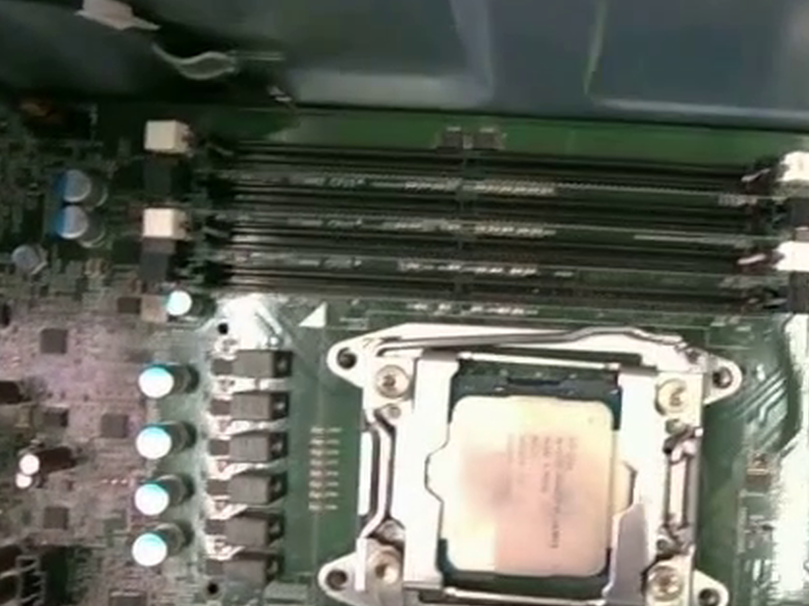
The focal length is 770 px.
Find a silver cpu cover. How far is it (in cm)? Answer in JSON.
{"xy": [506, 489], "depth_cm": 18.5}
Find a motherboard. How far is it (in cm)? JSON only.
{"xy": [307, 408], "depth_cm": 19.2}
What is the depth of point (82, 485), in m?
0.19
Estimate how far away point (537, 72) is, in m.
0.17
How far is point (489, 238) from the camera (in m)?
0.19
